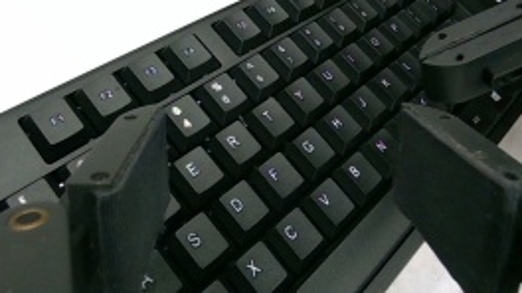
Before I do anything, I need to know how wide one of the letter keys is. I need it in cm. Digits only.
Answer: 1.7
